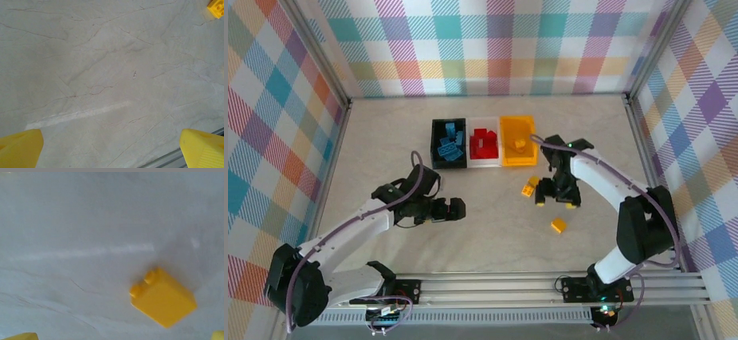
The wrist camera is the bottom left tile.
open gripper how much for the single yellow lego at (163, 296)? Tell me briefly.
Answer: It measures about 1.7 inches.
